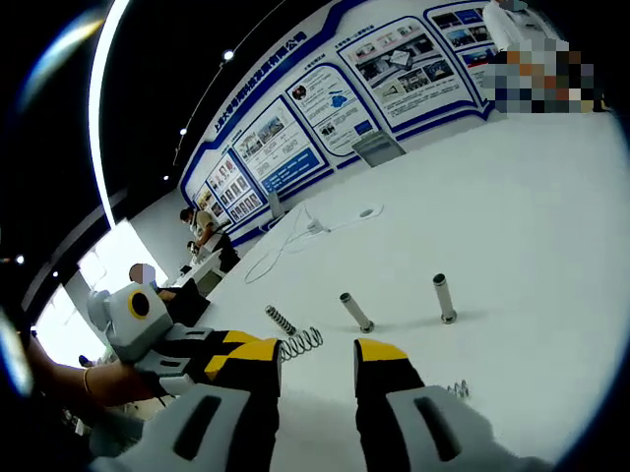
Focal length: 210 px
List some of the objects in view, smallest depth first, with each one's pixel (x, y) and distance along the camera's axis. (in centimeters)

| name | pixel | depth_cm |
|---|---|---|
| metal spring | [462, 390] | 9.4 |
| metal pin | [449, 315] | 16.0 |
| metal pin | [366, 325] | 21.7 |
| metal spring | [271, 311] | 27.7 |
| white power strip | [315, 227] | 60.3 |
| white power adapter | [314, 226] | 60.4 |
| information display board | [325, 98] | 183.2 |
| information display board | [276, 149] | 249.8 |
| information display board | [237, 199] | 339.5 |

